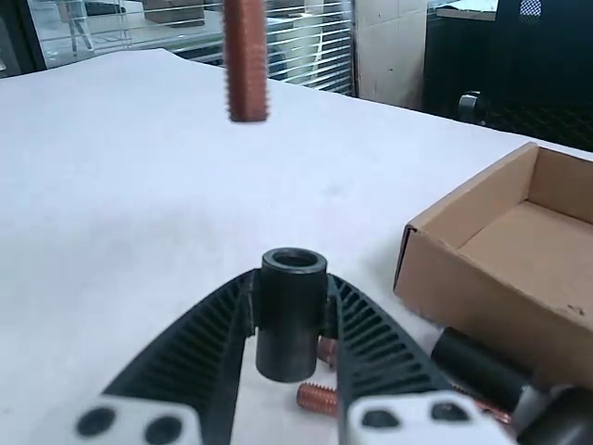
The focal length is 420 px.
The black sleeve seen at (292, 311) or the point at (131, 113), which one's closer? The black sleeve seen at (292, 311).
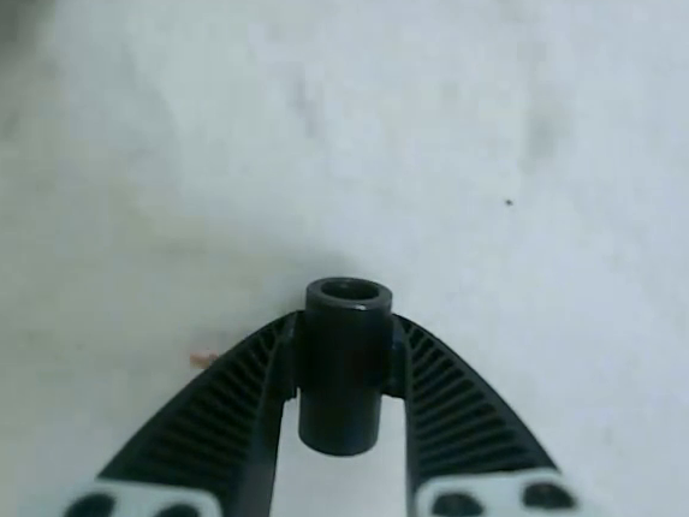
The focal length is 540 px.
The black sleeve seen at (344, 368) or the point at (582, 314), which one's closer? The black sleeve seen at (344, 368).
